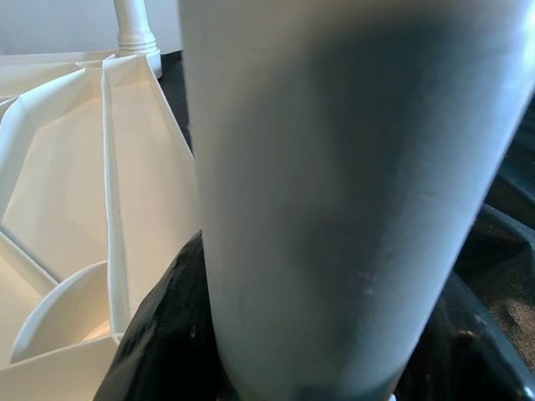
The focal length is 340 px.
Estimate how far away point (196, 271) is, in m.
0.066
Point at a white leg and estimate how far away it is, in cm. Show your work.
Position in the image: (136, 38)
Endpoints: (118, 40), (154, 37)
Size in the image = √((154 - 118)² + (40 - 37)²) = 36 px
True size ≈ 4.3 cm
Depth = focal length × true size / size in the image = 340 × 4.3 / 36 = 40.6 cm
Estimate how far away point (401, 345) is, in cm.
5.7
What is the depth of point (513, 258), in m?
0.202
